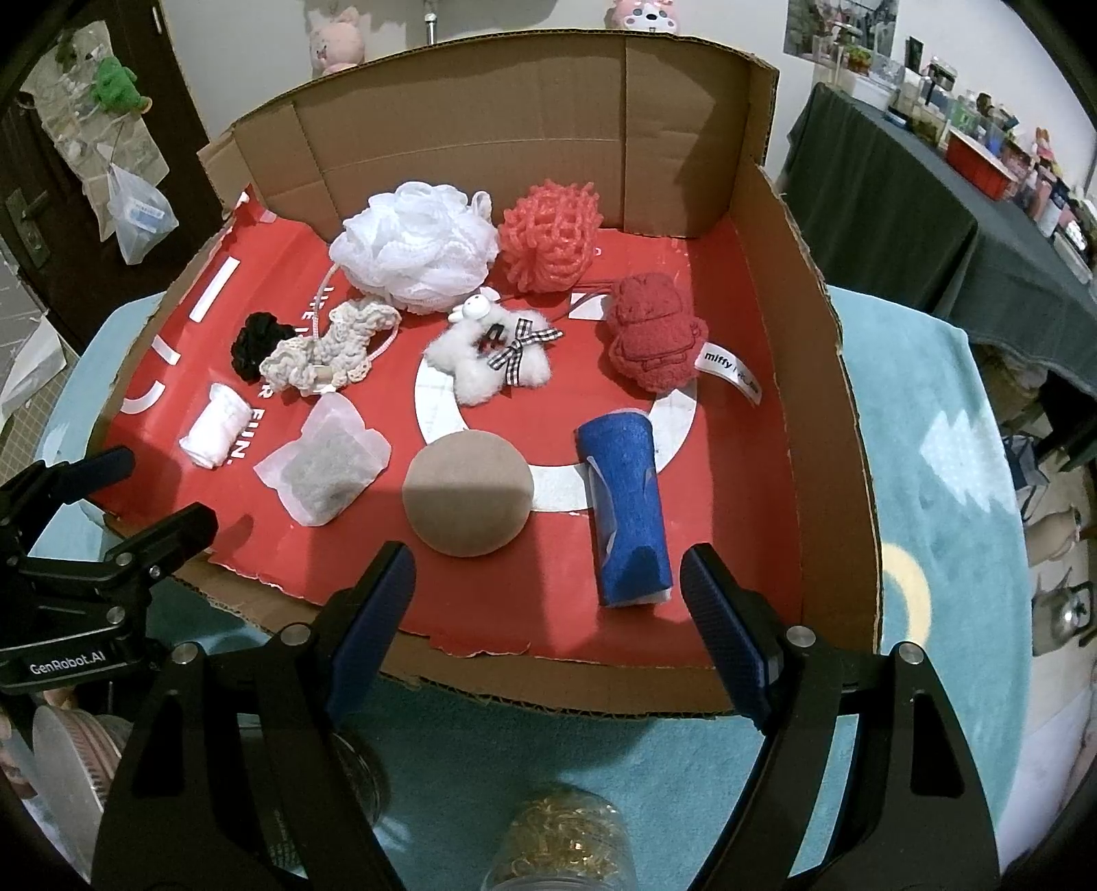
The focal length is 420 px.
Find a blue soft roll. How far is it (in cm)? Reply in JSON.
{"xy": [615, 443], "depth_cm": 15.9}
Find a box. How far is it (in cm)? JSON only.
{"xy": [664, 122], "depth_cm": 17.7}
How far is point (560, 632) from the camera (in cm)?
13.9
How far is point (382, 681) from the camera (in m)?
0.14
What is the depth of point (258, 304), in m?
0.23
